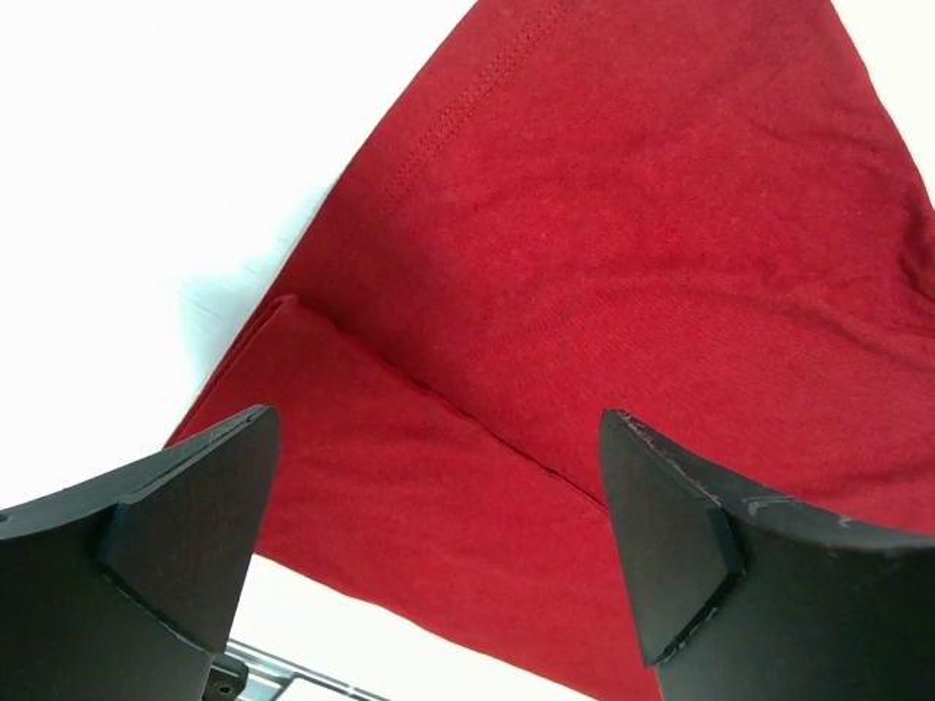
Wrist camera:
From the end effector fingertips to the red cloth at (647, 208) it is 6.1in.
